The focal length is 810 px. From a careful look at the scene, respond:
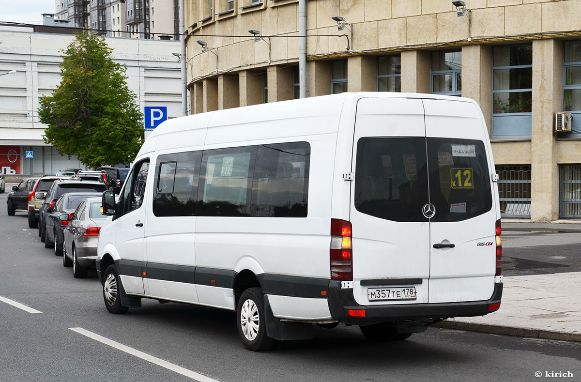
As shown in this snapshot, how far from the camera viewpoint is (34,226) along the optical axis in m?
29.4

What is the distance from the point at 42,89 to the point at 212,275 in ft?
245

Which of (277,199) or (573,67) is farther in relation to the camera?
(573,67)

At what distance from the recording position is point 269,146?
8.01 metres

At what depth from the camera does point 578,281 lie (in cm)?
1291

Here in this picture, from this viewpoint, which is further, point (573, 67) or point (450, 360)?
point (573, 67)

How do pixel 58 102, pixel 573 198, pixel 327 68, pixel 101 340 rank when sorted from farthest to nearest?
pixel 58 102 → pixel 327 68 → pixel 573 198 → pixel 101 340

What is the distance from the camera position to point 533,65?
26.5 m

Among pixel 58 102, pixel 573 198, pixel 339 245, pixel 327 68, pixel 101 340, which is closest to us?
pixel 339 245

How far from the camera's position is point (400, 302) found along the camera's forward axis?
7.17m

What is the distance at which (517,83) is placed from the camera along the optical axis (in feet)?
91.5

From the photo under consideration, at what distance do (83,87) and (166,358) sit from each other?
154 feet

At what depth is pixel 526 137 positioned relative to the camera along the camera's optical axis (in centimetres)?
2716

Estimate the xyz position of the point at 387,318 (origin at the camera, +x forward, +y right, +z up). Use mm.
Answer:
(7074, 847, -1120)

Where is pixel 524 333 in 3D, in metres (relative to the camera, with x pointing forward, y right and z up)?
(8.89, 2.58, -1.57)

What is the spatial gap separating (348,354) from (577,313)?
3464 millimetres

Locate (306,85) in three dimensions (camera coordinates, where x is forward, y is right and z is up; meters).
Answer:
(28.06, 0.55, 3.65)

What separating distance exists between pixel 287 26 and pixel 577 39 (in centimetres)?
1124

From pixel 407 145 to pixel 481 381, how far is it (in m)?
2.16

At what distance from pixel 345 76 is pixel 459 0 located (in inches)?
257

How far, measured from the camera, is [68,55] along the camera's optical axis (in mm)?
55438

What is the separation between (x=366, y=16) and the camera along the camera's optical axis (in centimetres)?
2961
